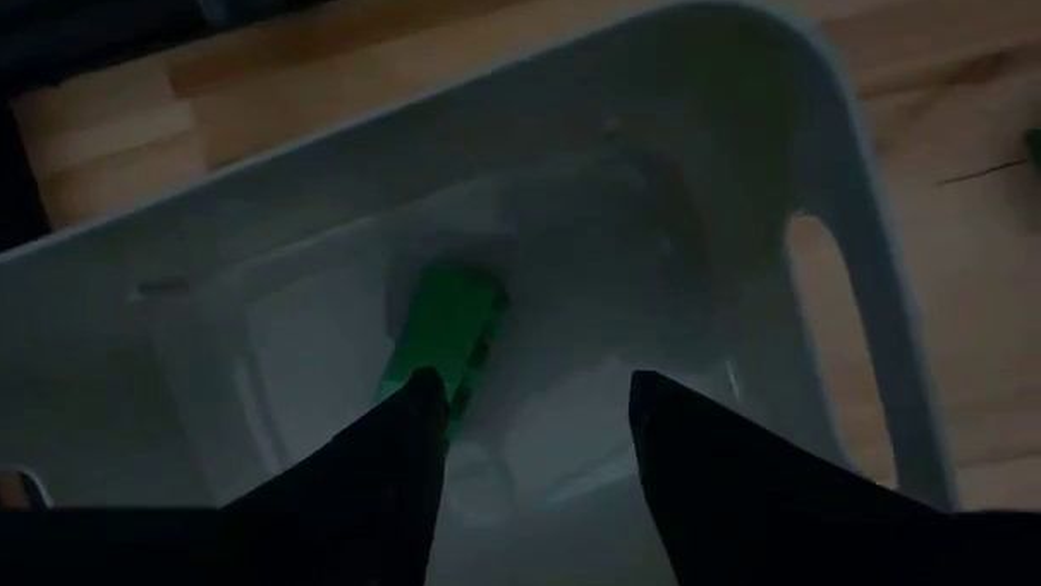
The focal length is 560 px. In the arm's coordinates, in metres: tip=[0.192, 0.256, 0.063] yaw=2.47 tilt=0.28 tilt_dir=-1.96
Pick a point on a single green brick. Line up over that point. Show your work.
Single green brick: pixel (442, 330)
Going straight down, the gripper lands at: (545, 350)
Error right in the picture: about -0.026 m
Error up in the picture: about 0.010 m
Picture right, in the arm's axes = (cos(yaw), sin(yaw)) = (cos(2.47), sin(2.47)) = (-0.783, 0.622)
Picture up, in the arm's axes = (-sin(yaw), cos(yaw)) = (-0.622, -0.783)
Move = error right * picture right + error up * picture up = -0.026 * (-0.783, 0.622) + 0.010 * (-0.622, -0.783) = (0.014, -0.024) m
Goal = tip + move = (0.192, 0.256) + (0.014, -0.024) = (0.206, 0.232) m
Length of the move = sqrt(0.014^2 + (-0.024)^2) = 0.028 m
Already lined up (within 0.02 m)? 0.028 >= 0.02, so no
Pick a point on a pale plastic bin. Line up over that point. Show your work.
Pale plastic bin: pixel (835, 195)
Going straight down, the gripper lands at: (545, 350)
Error right in the picture: about 0.046 m
Error up in the picture: about 0.038 m
Picture right, in the arm's axes = (cos(yaw), sin(yaw)) = (cos(2.47), sin(2.47)) = (-0.783, 0.622)
Picture up, in the arm's axes = (-sin(yaw), cos(yaw)) = (-0.622, -0.783)
Move = error right * picture right + error up * picture up = 0.046 * (-0.783, 0.622) + 0.038 * (-0.622, -0.783) = (-0.060, -0.001) m
Goal = tip + move = (0.192, 0.256) + (-0.060, -0.001) = (0.132, 0.255) m
Length of the move = sqrt((-0.060)^2 + (-0.001)^2) = 0.060 m
Already lined up (within 0.02 m)? 0.060 >= 0.02, so no
